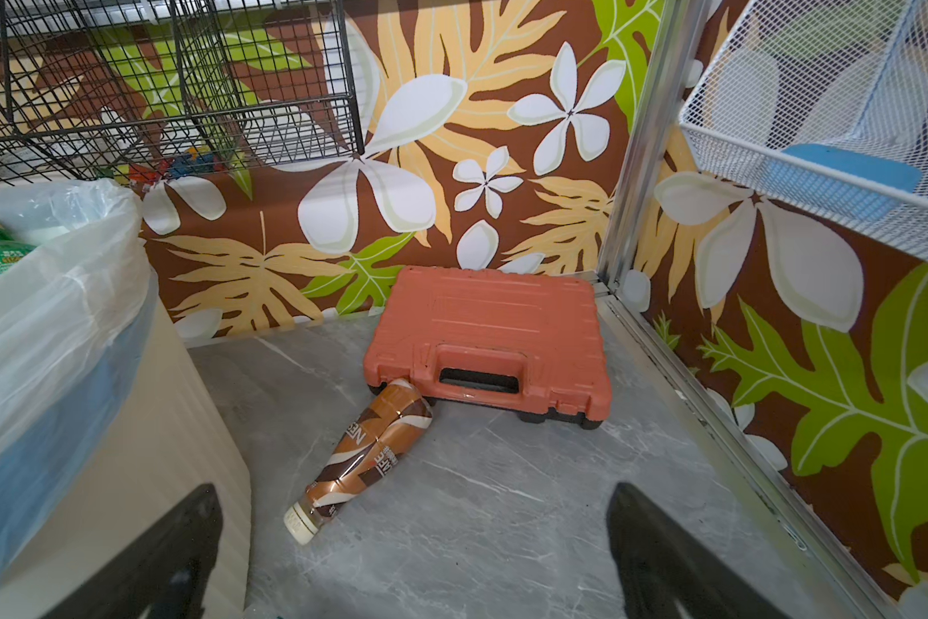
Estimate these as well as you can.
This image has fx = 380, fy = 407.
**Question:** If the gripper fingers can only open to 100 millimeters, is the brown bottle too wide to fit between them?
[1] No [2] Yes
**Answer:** [1]

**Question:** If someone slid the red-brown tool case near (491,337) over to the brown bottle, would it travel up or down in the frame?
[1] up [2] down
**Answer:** [2]

